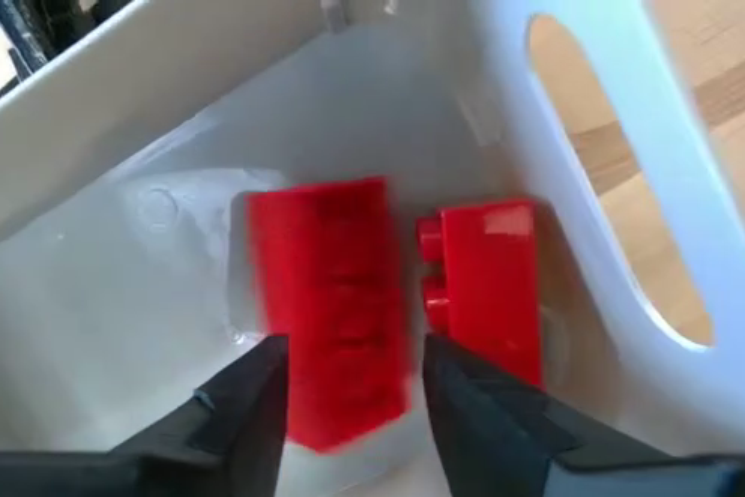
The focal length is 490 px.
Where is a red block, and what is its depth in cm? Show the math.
Location: (476, 239)
Edges: (424, 301), (536, 291)
Span in pixels = sqrt((536 - 424)^2 + (301 - 291)^2) = 112 px
True span: about 2.5 cm
Distance from the camera = focal length * true span / span in pixels = 490 * 2.5 / 112 = 10.9 cm
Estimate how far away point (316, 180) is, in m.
0.140
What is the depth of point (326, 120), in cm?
13.7
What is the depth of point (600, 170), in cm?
13.1
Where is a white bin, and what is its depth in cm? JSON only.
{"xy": [42, 307], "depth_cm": 16.1}
